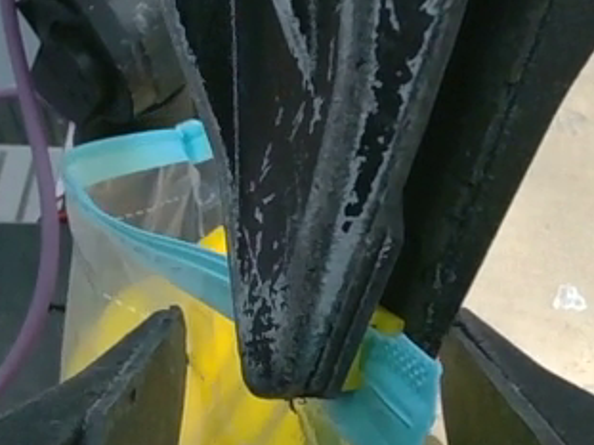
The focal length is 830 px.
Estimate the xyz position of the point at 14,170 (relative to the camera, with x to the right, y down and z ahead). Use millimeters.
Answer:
(-152, -28, 450)

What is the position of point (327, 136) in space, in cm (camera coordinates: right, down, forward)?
(0.3, -0.8, 7.9)

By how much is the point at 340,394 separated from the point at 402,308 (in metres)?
0.012

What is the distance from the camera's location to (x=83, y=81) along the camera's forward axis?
0.345 meters

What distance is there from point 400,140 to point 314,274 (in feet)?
0.054

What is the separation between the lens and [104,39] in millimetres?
326

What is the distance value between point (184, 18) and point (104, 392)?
4.6cm

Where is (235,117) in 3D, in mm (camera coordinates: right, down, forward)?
(-7, -13, 100)

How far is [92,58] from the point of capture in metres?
0.338

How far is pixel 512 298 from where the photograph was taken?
0.423 meters

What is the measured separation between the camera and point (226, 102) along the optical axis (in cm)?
10.1

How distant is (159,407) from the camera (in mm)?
116

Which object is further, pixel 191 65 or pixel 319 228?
pixel 191 65

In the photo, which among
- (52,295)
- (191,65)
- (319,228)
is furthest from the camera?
(52,295)

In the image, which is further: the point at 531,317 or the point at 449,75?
the point at 531,317

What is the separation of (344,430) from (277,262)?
2.1 centimetres

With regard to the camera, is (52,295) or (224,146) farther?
(52,295)

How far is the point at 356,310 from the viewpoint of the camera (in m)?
0.088

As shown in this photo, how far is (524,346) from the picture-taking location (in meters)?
0.409

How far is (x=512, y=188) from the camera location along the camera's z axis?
8.7 cm

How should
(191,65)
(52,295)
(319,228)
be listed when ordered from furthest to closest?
1. (52,295)
2. (191,65)
3. (319,228)

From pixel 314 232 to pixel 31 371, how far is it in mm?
337
